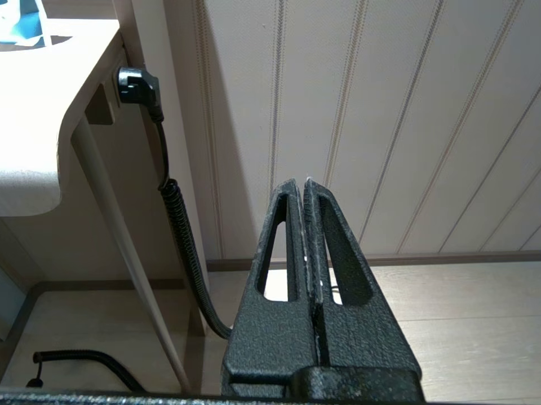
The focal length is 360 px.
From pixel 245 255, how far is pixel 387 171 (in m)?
0.478

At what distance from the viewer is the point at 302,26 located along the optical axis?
0.581 metres

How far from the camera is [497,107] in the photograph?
69.1 centimetres

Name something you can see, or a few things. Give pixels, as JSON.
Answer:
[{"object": "black coiled cable", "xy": [178, 214]}]

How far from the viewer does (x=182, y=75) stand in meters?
0.630

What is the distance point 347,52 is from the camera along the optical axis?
61.3 cm

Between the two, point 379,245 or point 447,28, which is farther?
point 379,245

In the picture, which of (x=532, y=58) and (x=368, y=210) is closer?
(x=532, y=58)

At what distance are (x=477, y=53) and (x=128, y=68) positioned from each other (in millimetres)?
568

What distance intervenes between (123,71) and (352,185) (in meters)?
0.599

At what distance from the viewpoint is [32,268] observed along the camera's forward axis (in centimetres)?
100.0

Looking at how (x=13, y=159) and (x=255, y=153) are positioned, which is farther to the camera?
(x=255, y=153)

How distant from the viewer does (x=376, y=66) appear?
0.632m

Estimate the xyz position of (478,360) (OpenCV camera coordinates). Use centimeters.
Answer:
(51.7, 39.3, 89.7)

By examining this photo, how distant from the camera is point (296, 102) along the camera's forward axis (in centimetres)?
68.4

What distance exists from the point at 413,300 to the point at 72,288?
96.7cm

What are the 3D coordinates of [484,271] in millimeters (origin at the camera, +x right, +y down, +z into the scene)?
(618, 199, 1045)

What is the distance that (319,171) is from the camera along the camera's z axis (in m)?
0.817
